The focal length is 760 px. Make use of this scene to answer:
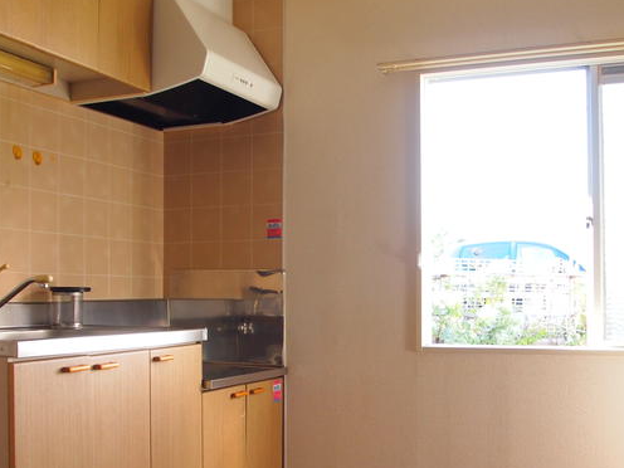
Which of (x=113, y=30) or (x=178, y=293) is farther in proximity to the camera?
(x=178, y=293)

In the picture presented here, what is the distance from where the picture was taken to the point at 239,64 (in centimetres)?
340

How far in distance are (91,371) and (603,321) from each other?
6.81 ft

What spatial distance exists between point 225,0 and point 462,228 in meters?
1.63

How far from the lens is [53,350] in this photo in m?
2.35

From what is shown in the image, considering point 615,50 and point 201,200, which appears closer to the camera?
point 615,50

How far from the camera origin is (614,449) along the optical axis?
3.05 meters

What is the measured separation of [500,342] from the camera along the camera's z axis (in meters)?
3.34

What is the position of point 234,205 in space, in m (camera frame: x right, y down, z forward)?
(-0.38, -0.13, 3.79)

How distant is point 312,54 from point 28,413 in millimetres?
2187

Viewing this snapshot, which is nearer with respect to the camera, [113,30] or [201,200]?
[113,30]

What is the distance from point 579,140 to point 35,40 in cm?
221

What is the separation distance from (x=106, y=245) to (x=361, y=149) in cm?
125

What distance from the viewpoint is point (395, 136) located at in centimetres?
354

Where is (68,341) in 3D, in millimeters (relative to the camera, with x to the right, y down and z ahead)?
(-755, 338, 2401)

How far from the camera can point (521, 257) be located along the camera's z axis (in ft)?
11.0

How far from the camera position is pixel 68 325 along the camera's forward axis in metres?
3.14

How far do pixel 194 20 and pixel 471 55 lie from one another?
1207mm

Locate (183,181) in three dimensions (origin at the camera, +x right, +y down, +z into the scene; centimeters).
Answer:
(-64, -26, 391)

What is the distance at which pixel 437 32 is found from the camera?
349 cm

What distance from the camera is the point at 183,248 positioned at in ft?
12.7
